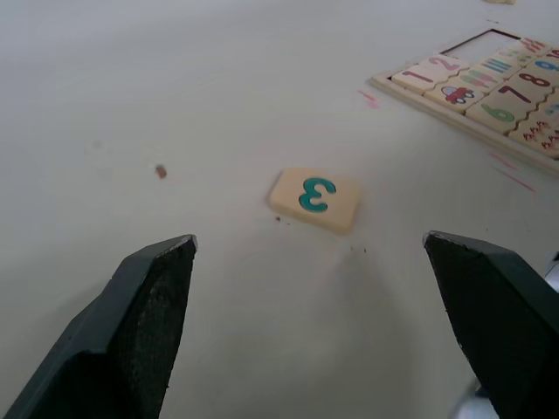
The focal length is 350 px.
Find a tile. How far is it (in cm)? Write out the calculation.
Position in the image: (320, 200)
Opposite edges: (276, 183), (356, 210)
Size in pixels = √((356 − 276)² + (210 − 183)²) = 84 px
True size ≈ 3.7 cm
Distance from the camera = focal length × true size / size in pixels = 350 × 3.7 / 84 = 15.4 cm
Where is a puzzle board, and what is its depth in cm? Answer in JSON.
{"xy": [500, 96], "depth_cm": 22.2}
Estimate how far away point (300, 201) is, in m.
0.144
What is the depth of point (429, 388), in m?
0.101
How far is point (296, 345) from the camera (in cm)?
10.6
